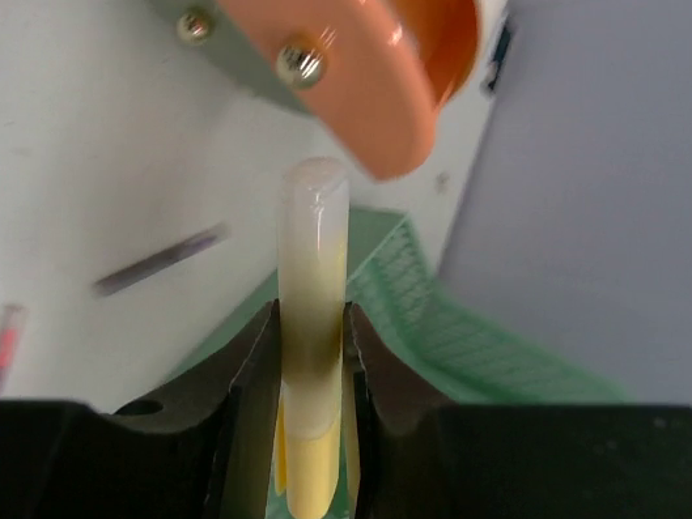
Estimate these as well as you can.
* **point (509, 216) compared to point (385, 92), nearer:** point (385, 92)
* **range to point (436, 484):** 3.5 cm
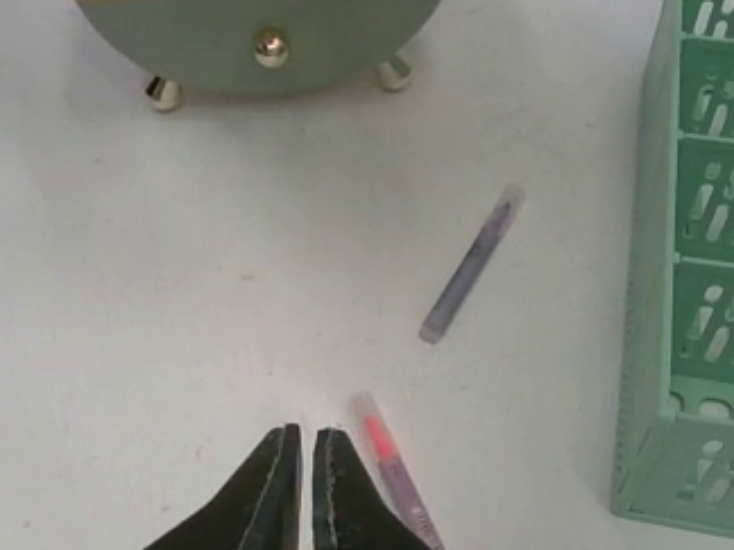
* **point (291, 415) compared to point (388, 21), nearer:** point (291, 415)
* **range to point (105, 10):** 52.0 cm
